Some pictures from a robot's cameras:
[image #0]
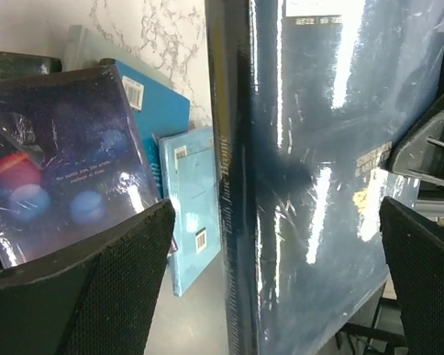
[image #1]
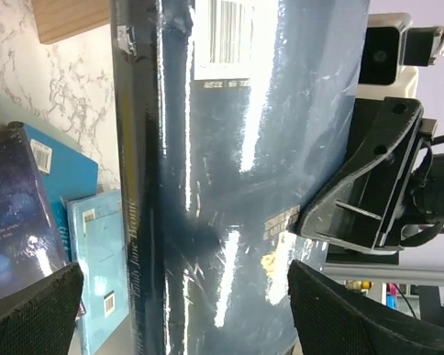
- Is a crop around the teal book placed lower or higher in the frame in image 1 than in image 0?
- lower
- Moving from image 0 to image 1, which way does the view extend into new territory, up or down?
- up
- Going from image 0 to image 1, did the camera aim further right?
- yes
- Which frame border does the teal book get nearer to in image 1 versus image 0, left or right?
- left
